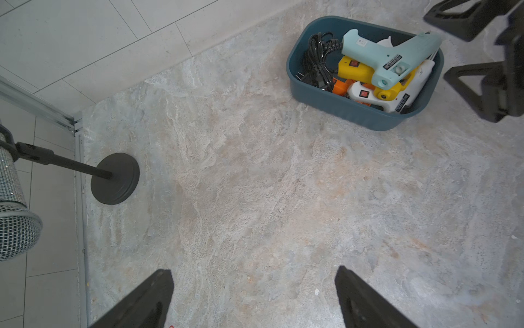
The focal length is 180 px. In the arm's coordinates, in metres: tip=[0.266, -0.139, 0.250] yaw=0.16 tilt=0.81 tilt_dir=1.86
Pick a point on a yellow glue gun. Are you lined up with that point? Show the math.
Yellow glue gun: pixel (353, 70)
Spot straight below the gripper: (274, 249)
Error right in the image ≈ 0.161 m
Error up in the image ≈ 0.291 m
Image right, in the arm's axes = (cos(yaw), sin(yaw)) = (cos(0.16), sin(0.16)) = (0.987, 0.159)
Image up, in the arm's axes = (-sin(yaw), cos(yaw)) = (-0.159, 0.987)
Move = error right · image right + error up · image up = 0.161 · (0.987, 0.159) + 0.291 · (-0.159, 0.987) = (0.113, 0.313) m
New position = tip + move = (0.266, -0.139) + (0.113, 0.313) = (0.379, 0.174) m
Distance to move = √(0.113² + 0.313²) = 0.333 m
Lined up (within 0.02 m)? 0.333 ≥ 0.02, so no
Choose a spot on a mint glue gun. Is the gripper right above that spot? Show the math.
Mint glue gun: pixel (392, 62)
Spot straight below the gripper: (274, 249)
Error right in the image ≈ 0.207 m
Error up in the image ≈ 0.270 m
Image right, in the arm's axes = (cos(yaw), sin(yaw)) = (cos(0.16), sin(0.16)) = (0.987, 0.159)
Image up, in the arm's axes = (-sin(yaw), cos(yaw)) = (-0.159, 0.987)
Move = error right · image right + error up · image up = 0.207 · (0.987, 0.159) + 0.270 · (-0.159, 0.987) = (0.161, 0.299) m
New position = tip + move = (0.266, -0.139) + (0.161, 0.299) = (0.427, 0.160) m
Distance to move = √(0.161² + 0.299²) = 0.340 m
Lined up (within 0.02 m)? 0.340 ≥ 0.02, so no
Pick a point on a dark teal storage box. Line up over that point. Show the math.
Dark teal storage box: pixel (368, 116)
Spot straight below the gripper: (274, 249)
Error right in the image ≈ 0.177 m
Error up in the image ≈ 0.207 m
Image right, in the arm's axes = (cos(yaw), sin(yaw)) = (cos(0.16), sin(0.16)) = (0.987, 0.159)
Image up, in the arm's axes = (-sin(yaw), cos(yaw)) = (-0.159, 0.987)
Move = error right · image right + error up · image up = 0.177 · (0.987, 0.159) + 0.207 · (-0.159, 0.987) = (0.142, 0.232) m
New position = tip + move = (0.266, -0.139) + (0.142, 0.232) = (0.408, 0.093) m
Distance to move = √(0.142² + 0.232²) = 0.272 m
Lined up to begin with (within 0.02 m)? 0.272 ≥ 0.02, so no
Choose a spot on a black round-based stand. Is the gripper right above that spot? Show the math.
Black round-based stand: pixel (112, 190)
Spot straight below the gripper: (274, 249)
Error right in the image ≈ -0.338 m
Error up in the image ≈ 0.110 m
Image right, in the arm's axes = (cos(yaw), sin(yaw)) = (cos(0.16), sin(0.16)) = (0.987, 0.159)
Image up, in the arm's axes = (-sin(yaw), cos(yaw)) = (-0.159, 0.987)
Move = error right · image right + error up · image up = -0.338 · (0.987, 0.159) + 0.110 · (-0.159, 0.987) = (-0.351, 0.055) m
New position = tip + move = (0.266, -0.139) + (-0.351, 0.055) = (-0.085, -0.084) m
Distance to move = √((-0.351)² + 0.055²) = 0.355 m
Lined up (within 0.02 m)? 0.355 ≥ 0.02, so no
